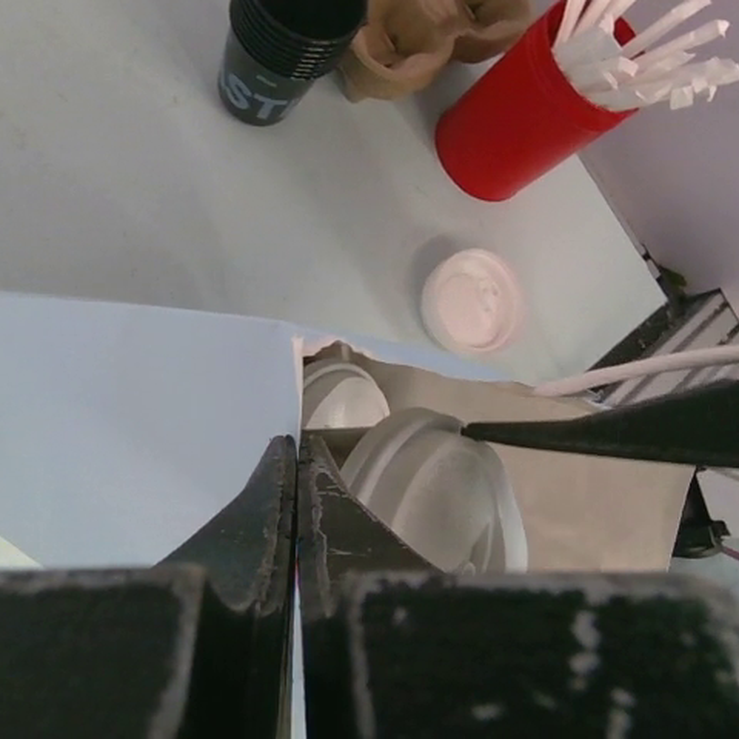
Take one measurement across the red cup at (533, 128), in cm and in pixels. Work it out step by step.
True size ~ 9.7 cm
Opposite edges: (492, 68), (557, 164)
Size in pixels = sqrt((557 - 492)**2 + (164 - 68)**2) = 116 px
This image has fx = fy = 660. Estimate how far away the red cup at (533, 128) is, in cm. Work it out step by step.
Depth = focal length * true size / size in pixels = 660 * 9.7 / 116 = 55.2 cm
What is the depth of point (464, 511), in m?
0.200
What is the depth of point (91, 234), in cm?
49.1
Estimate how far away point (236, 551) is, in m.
0.083
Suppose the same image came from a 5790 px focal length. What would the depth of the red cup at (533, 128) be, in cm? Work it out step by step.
Depth = focal length * true size / size in pixels = 5790 * 9.7 / 116 = 484.2 cm
